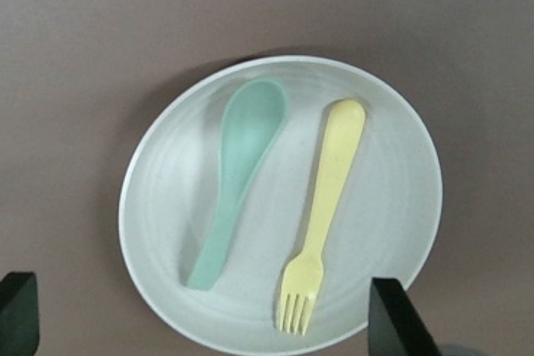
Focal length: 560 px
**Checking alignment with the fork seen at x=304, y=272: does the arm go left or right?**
right

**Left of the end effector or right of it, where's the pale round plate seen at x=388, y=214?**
right

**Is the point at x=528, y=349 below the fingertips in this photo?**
yes

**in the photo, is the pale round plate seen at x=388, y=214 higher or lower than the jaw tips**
higher

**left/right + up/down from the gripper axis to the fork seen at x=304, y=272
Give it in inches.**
2.1 inches right, then 2.8 inches down

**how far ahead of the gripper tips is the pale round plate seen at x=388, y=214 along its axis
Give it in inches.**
8.1 inches

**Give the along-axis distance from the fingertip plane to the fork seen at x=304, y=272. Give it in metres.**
0.202 metres

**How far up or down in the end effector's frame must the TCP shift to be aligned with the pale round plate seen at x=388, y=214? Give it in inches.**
1.3 inches down

